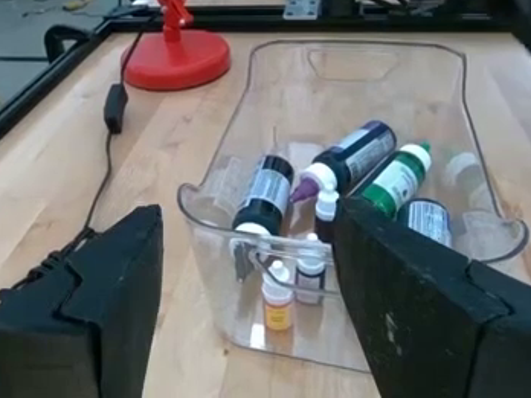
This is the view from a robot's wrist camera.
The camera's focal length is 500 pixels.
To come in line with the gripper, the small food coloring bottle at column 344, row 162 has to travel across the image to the left.
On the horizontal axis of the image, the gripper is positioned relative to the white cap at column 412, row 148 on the left.
